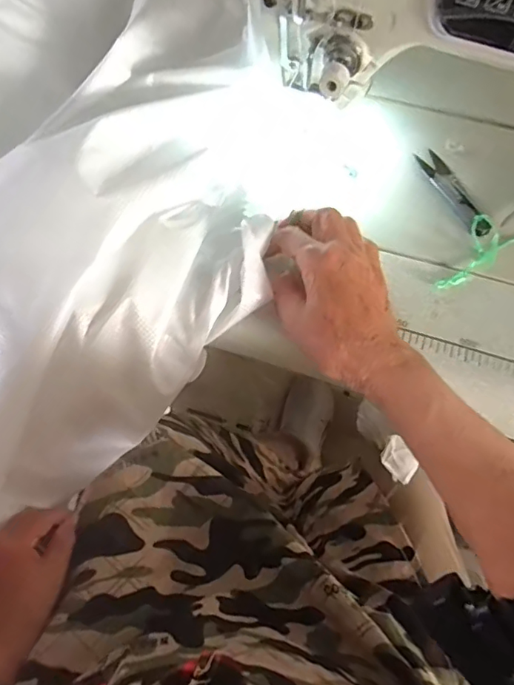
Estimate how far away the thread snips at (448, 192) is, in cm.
43.7
